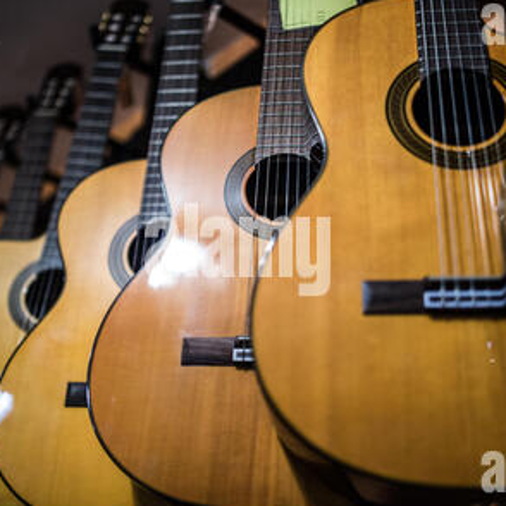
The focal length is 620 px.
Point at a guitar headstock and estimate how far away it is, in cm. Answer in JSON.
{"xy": [59, 90], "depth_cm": 152.7}
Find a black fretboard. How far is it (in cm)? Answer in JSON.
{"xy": [88, 133], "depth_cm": 120.8}
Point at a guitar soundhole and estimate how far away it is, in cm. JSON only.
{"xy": [458, 107], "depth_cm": 66.4}
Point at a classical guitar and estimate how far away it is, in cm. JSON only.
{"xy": [2, 302], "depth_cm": 101.7}
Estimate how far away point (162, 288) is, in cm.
71.2
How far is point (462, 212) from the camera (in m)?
0.572
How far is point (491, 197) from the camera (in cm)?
57.7
